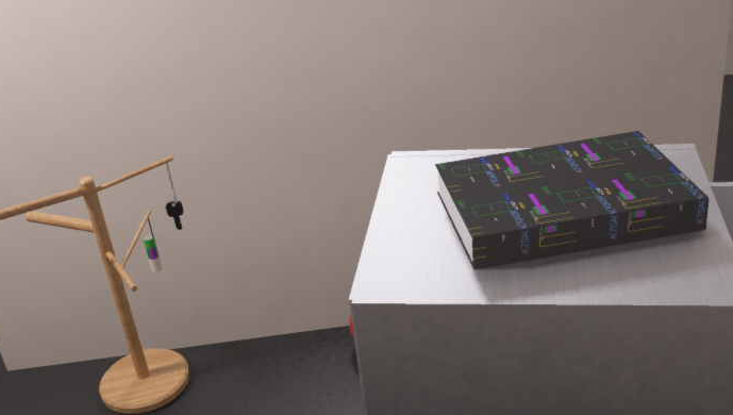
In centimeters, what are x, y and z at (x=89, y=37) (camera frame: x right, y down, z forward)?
(-41.4, -25.4, 128.9)

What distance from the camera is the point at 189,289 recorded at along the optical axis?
152.5 cm

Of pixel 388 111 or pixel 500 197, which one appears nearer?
pixel 500 197

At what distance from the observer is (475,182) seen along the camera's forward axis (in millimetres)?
816

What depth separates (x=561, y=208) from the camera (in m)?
0.761

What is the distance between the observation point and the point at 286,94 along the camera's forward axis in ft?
4.463

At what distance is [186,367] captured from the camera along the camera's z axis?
3.545 ft

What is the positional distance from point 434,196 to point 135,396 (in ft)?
1.490

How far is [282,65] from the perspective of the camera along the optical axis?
133.6cm

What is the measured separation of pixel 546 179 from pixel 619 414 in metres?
0.217

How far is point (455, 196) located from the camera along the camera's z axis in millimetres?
797

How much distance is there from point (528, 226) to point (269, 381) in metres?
0.455

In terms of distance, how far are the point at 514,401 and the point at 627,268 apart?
0.149 metres

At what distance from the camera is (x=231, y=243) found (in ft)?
4.871

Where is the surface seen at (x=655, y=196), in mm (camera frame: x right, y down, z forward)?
(252, -10, 761)

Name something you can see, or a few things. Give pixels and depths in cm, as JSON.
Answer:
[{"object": "book", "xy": [567, 199], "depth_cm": 77.2}, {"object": "battery", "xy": [152, 253], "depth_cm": 112.6}]
